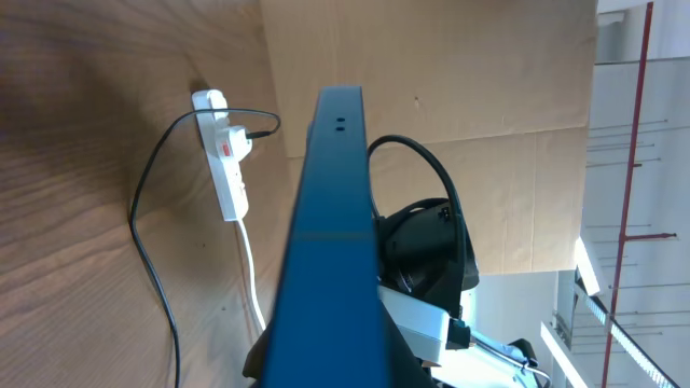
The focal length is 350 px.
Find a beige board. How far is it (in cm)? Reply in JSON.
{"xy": [470, 68], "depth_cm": 84.8}
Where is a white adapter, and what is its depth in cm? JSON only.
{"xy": [223, 138], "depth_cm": 51.2}
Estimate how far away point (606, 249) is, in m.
3.15
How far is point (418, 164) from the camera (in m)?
0.94
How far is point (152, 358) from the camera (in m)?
0.38
